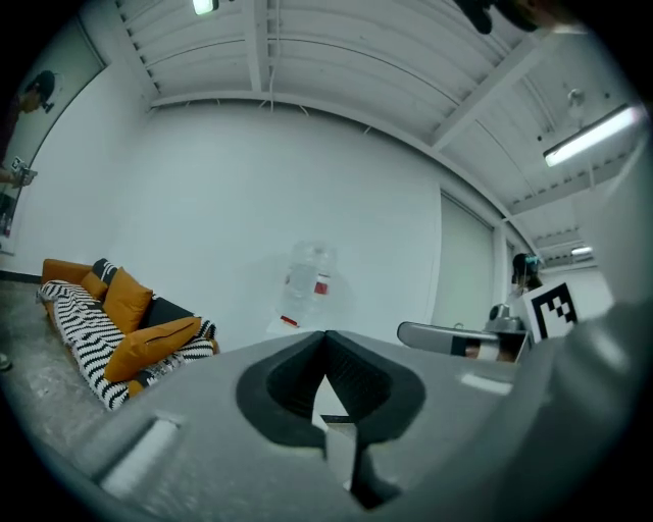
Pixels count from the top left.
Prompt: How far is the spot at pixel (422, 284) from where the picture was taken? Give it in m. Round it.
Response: 1.19 m

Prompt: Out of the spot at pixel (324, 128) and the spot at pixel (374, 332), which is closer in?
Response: the spot at pixel (374, 332)

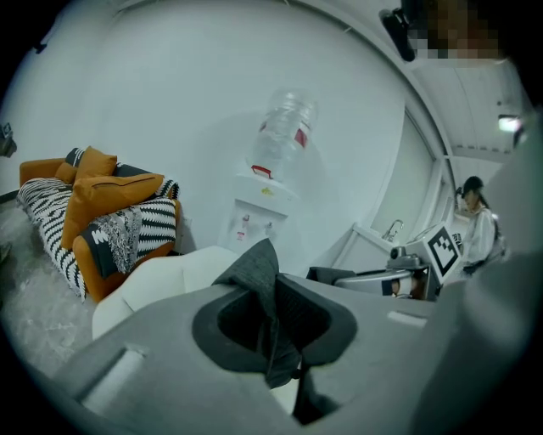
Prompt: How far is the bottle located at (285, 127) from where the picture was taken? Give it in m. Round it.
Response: 0.49 m

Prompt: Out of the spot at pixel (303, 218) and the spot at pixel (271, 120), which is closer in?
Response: the spot at pixel (271, 120)

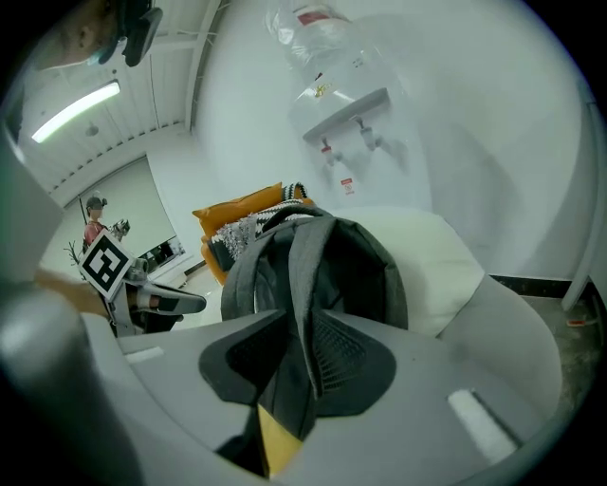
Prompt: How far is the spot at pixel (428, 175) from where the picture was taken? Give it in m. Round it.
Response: 0.21 m

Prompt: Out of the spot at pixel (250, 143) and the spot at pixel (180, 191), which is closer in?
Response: the spot at pixel (250, 143)

